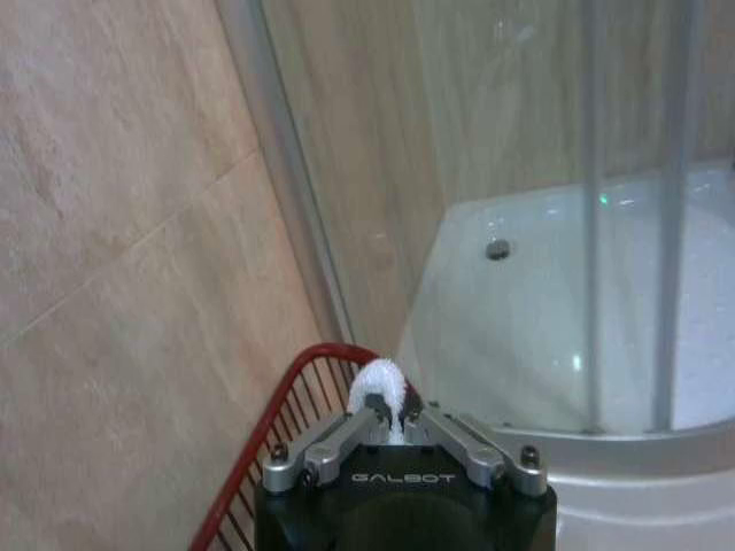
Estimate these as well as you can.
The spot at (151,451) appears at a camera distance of 30.4 cm.
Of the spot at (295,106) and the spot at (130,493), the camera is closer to the spot at (130,493).
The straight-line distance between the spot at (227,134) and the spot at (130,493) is 25.4 cm.
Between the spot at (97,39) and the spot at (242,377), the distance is 24.8 cm.
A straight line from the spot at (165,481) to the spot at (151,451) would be 2.5 cm long.
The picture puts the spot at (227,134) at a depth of 37.6 cm.
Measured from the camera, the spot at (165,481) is 31.4 cm away.
